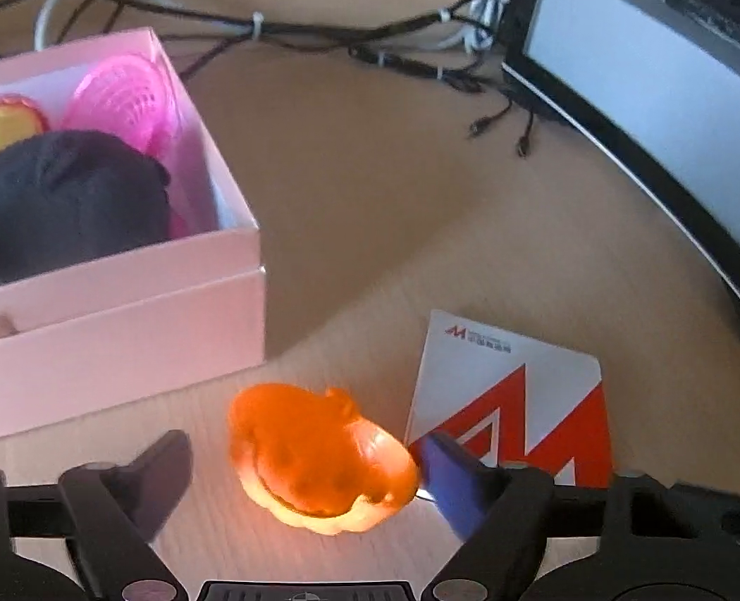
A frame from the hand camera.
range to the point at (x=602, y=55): 32.2 centimetres
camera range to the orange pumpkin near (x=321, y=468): 13.0 centimetres
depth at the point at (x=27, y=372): 13.9 centimetres
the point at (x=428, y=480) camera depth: 12.8 centimetres
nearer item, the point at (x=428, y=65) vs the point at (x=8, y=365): the point at (x=8, y=365)
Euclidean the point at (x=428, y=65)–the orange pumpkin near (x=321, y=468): 36.5 centimetres
